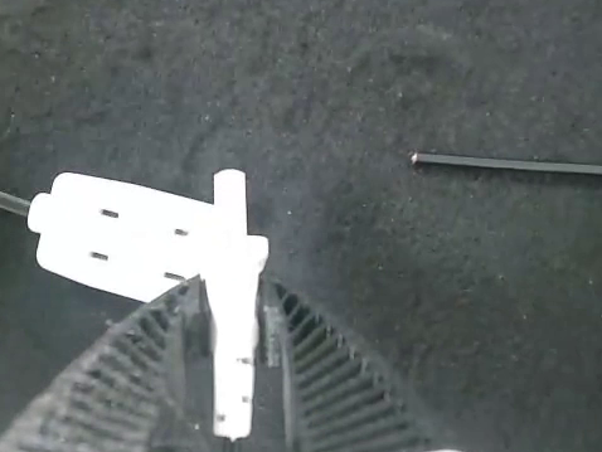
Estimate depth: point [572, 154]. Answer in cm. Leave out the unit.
17.5
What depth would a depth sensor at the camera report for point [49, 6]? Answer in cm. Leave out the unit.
17.3
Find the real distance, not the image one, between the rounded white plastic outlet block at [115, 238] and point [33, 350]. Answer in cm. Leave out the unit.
5.0
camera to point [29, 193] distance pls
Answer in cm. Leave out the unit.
17.1
